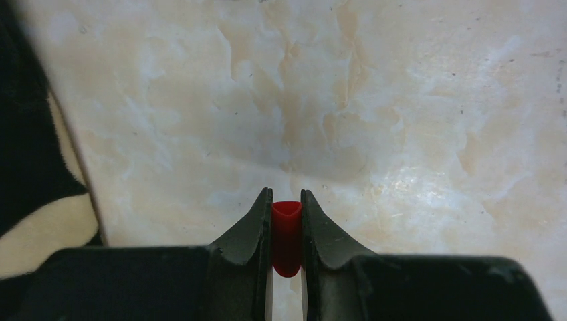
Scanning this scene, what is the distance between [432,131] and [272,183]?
3.61 inches

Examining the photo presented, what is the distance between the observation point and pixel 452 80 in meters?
0.130

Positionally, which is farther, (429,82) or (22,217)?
(22,217)

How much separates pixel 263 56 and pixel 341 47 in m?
0.039

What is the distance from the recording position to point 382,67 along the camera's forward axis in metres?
0.135

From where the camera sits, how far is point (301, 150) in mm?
161

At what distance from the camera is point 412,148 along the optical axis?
0.146m

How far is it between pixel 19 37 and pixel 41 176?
0.272 ft

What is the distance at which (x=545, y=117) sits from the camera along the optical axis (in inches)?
5.01

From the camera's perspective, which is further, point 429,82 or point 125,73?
point 125,73

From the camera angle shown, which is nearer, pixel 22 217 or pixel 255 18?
pixel 255 18

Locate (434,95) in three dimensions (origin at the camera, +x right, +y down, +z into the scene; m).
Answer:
(0.068, -0.030, 0.134)

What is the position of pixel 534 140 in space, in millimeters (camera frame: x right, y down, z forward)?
(114, -9, 132)

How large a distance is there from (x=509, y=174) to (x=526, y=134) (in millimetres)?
21

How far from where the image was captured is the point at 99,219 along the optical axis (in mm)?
223

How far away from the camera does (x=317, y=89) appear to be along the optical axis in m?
0.146

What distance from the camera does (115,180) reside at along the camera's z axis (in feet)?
0.668

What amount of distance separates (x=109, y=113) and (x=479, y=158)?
21.3cm

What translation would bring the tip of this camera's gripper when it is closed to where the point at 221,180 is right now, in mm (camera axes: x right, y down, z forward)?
(-42, -7, 33)

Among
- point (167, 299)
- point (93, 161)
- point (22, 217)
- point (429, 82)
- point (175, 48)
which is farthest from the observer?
point (93, 161)

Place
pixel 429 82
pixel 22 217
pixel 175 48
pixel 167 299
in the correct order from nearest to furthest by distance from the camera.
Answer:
pixel 167 299 < pixel 429 82 < pixel 175 48 < pixel 22 217

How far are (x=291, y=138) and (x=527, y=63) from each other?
111 mm

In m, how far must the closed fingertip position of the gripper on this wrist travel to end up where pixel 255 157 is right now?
0.035

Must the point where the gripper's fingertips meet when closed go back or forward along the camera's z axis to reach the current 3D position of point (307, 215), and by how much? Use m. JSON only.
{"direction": "back", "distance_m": 0.045}

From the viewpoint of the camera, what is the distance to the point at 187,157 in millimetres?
181

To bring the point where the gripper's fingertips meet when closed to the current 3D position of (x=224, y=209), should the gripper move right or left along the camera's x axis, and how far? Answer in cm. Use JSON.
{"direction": "left", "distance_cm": 4.2}

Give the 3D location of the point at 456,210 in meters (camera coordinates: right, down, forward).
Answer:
(0.091, 0.027, 0.154)
